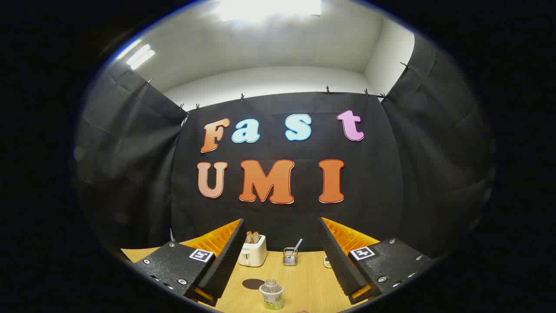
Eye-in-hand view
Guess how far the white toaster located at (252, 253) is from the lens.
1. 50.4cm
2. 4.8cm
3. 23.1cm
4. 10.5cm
1
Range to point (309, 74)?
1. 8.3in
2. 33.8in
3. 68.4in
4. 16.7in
3
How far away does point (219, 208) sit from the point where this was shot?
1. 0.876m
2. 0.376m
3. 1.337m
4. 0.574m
1
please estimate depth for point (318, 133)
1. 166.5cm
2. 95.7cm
2
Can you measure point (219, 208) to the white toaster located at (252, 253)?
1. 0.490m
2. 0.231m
1
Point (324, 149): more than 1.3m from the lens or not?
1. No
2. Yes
1
